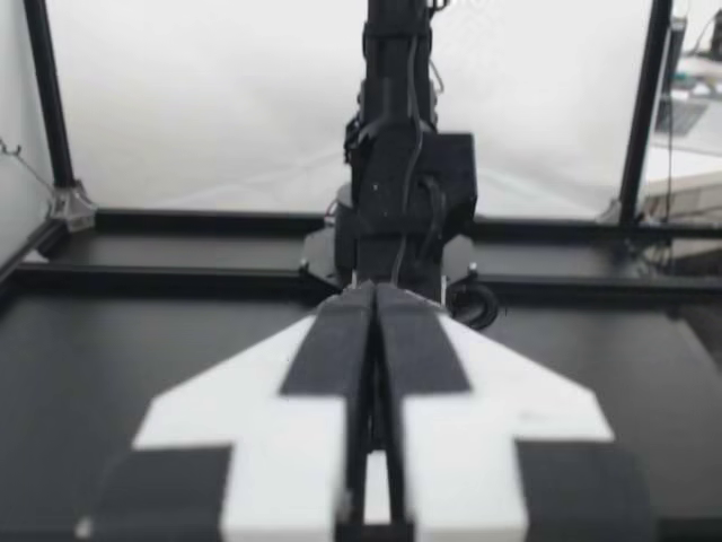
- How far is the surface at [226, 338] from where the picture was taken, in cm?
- 68.4 centimetres.
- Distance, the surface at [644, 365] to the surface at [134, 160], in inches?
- 26.4 inches.
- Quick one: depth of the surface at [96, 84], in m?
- 0.883 metres.
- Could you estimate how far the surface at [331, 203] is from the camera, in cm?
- 100.6 centimetres.
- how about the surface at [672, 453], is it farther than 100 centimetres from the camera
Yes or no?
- No.
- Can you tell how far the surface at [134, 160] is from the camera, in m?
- 0.938 metres.
